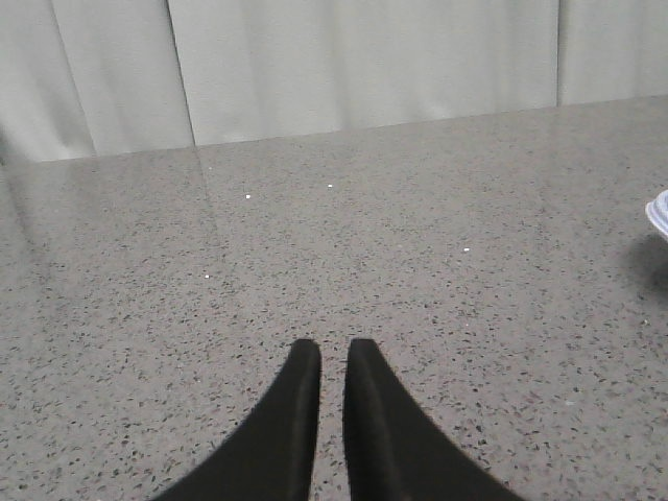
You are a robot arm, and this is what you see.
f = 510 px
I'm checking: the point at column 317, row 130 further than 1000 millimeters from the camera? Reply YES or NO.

NO

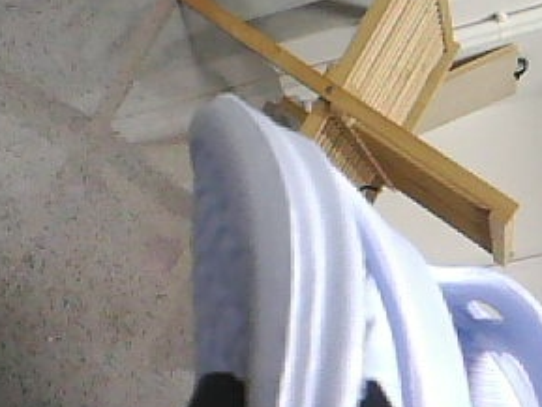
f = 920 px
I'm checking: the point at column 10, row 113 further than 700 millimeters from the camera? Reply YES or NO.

NO

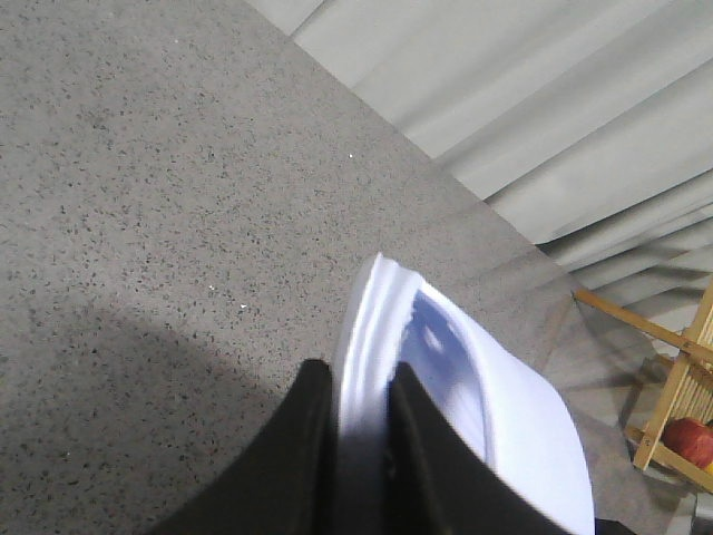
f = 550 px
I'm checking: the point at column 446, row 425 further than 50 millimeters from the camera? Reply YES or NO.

YES

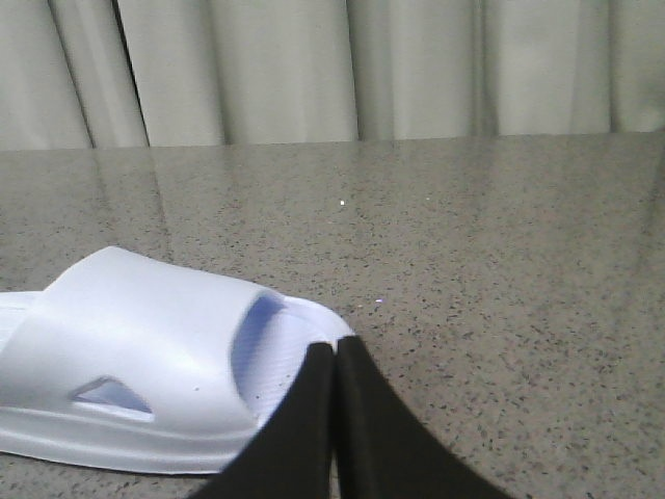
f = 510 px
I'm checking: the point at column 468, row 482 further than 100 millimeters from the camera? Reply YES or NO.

NO

